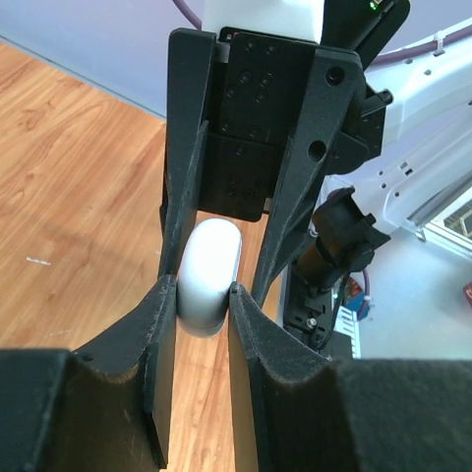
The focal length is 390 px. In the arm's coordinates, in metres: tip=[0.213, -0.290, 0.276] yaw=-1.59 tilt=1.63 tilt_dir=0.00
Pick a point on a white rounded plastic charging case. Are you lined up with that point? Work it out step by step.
White rounded plastic charging case: pixel (208, 258)
Going straight down, the gripper lands at: (201, 287)
Gap right in the image ≈ -0.002 m
Gap up in the image ≈ 0.003 m
Image right, in the arm's axes = (cos(yaw), sin(yaw)) = (cos(-1.59), sin(-1.59)) = (-0.019, -1.000)
Image up, in the arm's axes = (-sin(yaw), cos(yaw)) = (1.000, -0.019)
Move = gap right · image right + gap up · image up = -0.002 · (-0.019, -1.000) + 0.003 · (1.000, -0.019) = (0.003, 0.002) m
Target = tip + move = (0.213, -0.290) + (0.003, 0.002) = (0.216, -0.288) m
Length of the move = √(0.003² + 0.002²) = 0.004 m
Lined up (within 0.02 m)? 0.004 < 0.02, so yes
